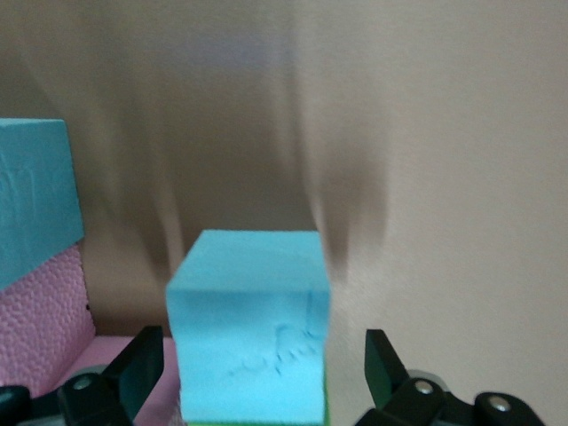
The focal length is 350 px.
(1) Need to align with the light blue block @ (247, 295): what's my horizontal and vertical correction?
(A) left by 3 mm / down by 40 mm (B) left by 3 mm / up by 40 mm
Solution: (B) left by 3 mm / up by 40 mm
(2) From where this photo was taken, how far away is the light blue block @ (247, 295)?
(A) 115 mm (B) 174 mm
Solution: (A) 115 mm
